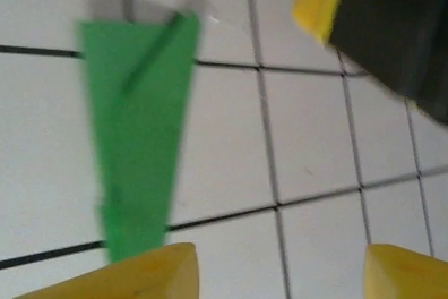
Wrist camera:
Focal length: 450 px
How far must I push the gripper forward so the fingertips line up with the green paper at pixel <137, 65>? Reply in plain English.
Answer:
Something like 172 mm.
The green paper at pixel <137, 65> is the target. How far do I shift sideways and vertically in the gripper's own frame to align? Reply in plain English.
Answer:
Move the gripper 81 mm left and 23 mm down.
